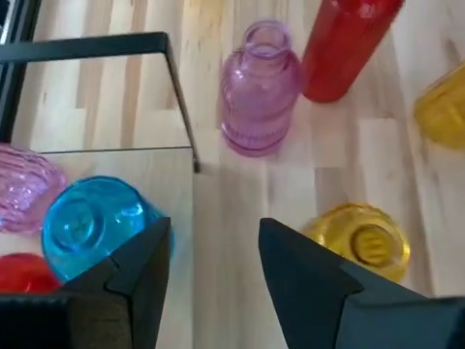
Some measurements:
- After img = np.fliplr(img), which side of the red vase at pixel (6, 274) is the cyan vase at pixel (93, 218) on, left or right?
- left
- In the camera image, with column numbers increasing rightward, does the red vase at pixel (6, 274) have a smaller or larger column number than the gripper?
- smaller
- With y measured upward from the image's bottom edge, is the y of the red vase at pixel (6, 274) less than the y of the cyan vase at pixel (93, 218)?
- yes
- Panning which way, left or right, would be sensible if you want the cyan vase at pixel (93, 218) centred in the shot?
- left
- Picture a shutter sliding down over the image from the top. Which gets covered first: the red vase at pixel (6, 274) or the cyan vase at pixel (93, 218)?
- the cyan vase
